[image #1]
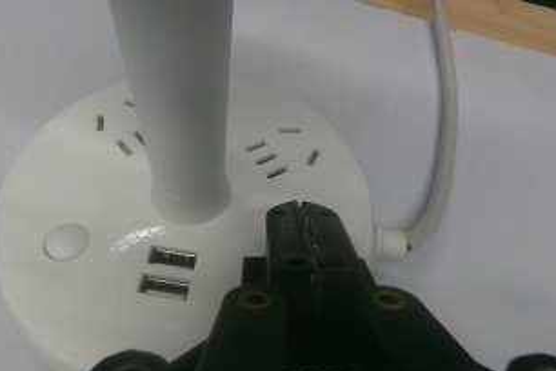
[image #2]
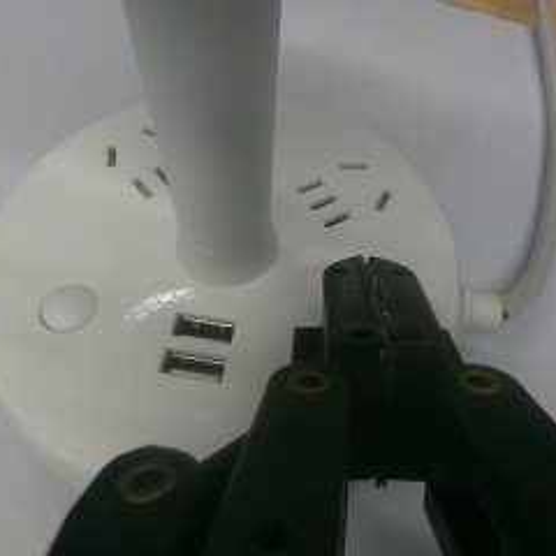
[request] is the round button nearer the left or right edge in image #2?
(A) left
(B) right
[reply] A
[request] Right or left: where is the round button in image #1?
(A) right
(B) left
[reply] B
